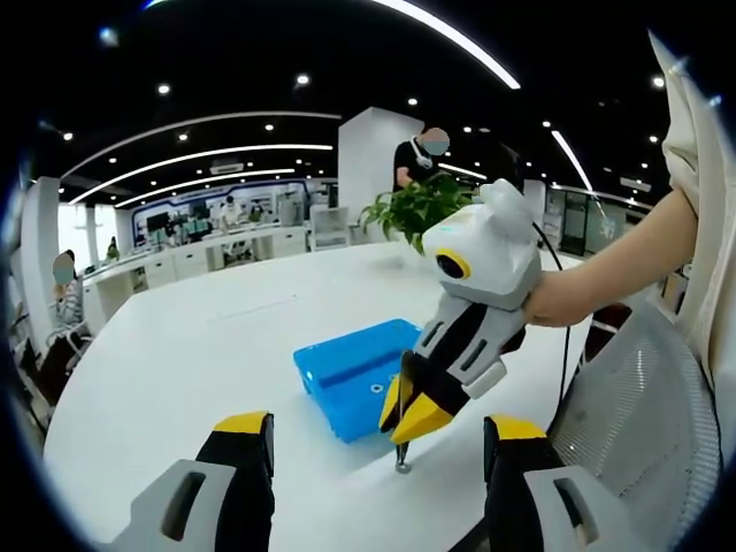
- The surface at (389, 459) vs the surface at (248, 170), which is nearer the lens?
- The surface at (389, 459).
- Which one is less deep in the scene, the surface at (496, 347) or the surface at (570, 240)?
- The surface at (496, 347).
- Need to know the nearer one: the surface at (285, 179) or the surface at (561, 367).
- The surface at (561, 367).
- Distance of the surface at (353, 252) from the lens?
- About 112.1 centimetres.
